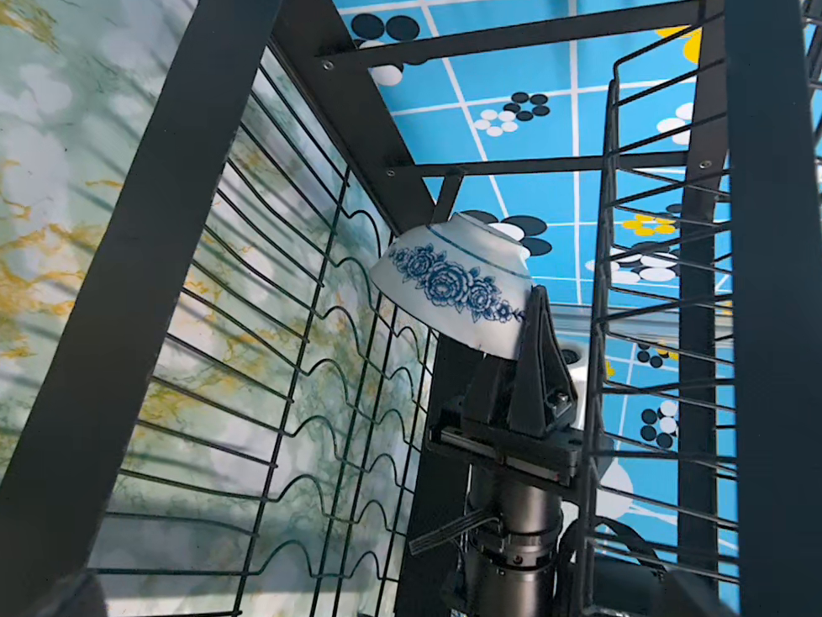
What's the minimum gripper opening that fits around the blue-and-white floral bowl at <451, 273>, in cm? 8.9 cm
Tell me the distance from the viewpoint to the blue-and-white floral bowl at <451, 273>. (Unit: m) 0.336 m
